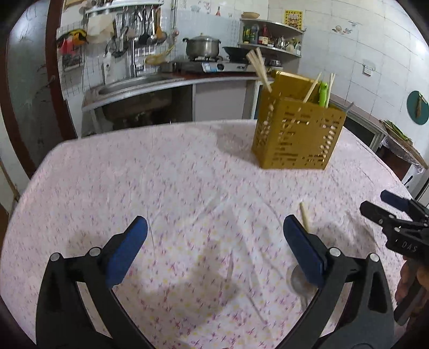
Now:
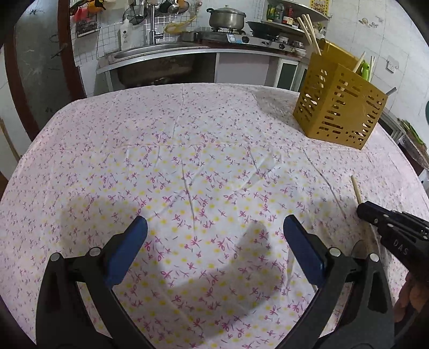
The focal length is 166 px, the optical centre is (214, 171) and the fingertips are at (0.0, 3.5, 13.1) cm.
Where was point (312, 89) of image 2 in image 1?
[263, 123]
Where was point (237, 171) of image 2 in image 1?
[189, 210]
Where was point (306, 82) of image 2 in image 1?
[260, 117]
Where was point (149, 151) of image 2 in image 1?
[124, 197]
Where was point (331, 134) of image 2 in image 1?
[286, 163]
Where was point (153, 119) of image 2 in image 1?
[127, 168]
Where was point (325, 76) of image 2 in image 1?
[271, 111]
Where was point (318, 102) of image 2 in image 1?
[268, 137]
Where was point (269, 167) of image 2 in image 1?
[215, 205]
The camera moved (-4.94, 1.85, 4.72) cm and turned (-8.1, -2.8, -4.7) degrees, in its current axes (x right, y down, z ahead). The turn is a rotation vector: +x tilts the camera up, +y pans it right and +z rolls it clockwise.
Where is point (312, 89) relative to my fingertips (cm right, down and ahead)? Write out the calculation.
Same point in image 1: (263, 123)
Lens distortion: too large to triangulate
Estimated depth ≈ 20.5 cm
Right of the camera ≈ 15.5 cm
Down from the camera ≈ -12.9 cm
Offset = (right, down, depth) − fingertips = (15.5, -12.9, 20.5) − (0.0, 3.5, 13.1) = (15.5, -16.4, 7.4) cm
Is that point where the fingertips would close? no
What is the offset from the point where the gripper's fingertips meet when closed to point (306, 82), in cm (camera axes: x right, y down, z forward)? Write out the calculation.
Same point in image 1: (260, 117)
Lens distortion: too large to triangulate
Estimated depth ≈ 22.0 cm
Right of the camera ≈ 15.7 cm
Down from the camera ≈ -15.0 cm
Offset = (right, down, depth) − fingertips = (15.7, -15.0, 22.0) − (0.0, 3.5, 13.1) = (15.7, -18.5, 8.9) cm
Is that point where the fingertips would close? no
